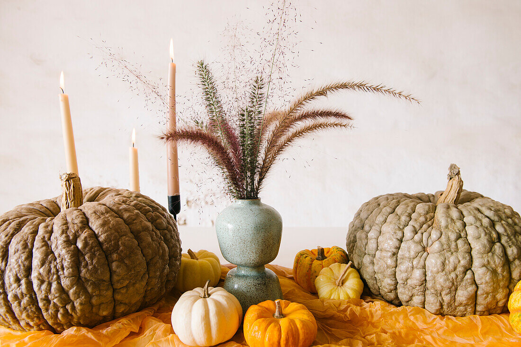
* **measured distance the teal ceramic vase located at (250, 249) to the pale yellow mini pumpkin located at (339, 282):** 15.5 cm
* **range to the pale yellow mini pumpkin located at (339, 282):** 82.0 cm
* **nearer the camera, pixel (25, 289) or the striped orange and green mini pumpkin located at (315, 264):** pixel (25, 289)
